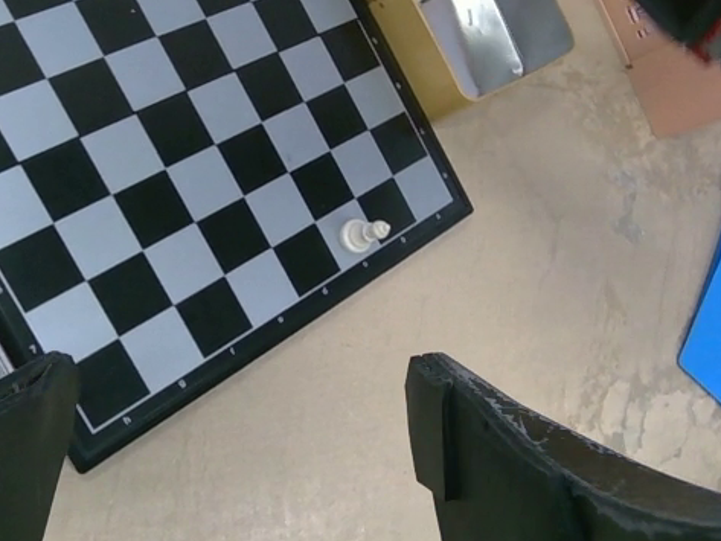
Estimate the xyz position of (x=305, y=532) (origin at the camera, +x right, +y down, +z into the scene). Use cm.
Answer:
(-3.1, 14.5, 36.3)

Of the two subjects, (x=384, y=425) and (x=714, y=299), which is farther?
(x=714, y=299)

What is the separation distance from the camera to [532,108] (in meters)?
0.496

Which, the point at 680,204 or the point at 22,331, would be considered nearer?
the point at 22,331

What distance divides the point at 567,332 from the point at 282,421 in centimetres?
22.9

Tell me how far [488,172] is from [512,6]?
121mm

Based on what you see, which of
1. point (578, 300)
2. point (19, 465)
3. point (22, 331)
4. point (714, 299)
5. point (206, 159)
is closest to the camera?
point (19, 465)

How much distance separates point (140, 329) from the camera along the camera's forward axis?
31.1cm

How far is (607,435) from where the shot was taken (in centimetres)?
49.3

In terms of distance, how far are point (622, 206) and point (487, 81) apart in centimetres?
15.5

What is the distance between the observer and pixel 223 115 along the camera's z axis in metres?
0.348

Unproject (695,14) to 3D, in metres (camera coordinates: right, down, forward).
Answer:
(0.117, -0.090, 0.241)

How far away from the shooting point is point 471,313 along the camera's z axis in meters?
0.443

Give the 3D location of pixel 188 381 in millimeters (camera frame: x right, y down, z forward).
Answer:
(-87, 56, 321)

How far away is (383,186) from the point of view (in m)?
0.397

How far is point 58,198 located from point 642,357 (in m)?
0.433

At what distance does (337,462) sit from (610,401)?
229 millimetres

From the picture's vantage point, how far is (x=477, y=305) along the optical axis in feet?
1.464

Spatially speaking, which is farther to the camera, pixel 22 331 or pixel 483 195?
pixel 483 195

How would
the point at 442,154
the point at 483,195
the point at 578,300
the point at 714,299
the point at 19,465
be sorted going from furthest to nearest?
1. the point at 714,299
2. the point at 578,300
3. the point at 483,195
4. the point at 442,154
5. the point at 19,465

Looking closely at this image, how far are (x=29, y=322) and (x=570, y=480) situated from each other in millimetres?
271

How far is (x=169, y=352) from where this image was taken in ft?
1.042

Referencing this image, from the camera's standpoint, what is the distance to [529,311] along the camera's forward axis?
470 mm
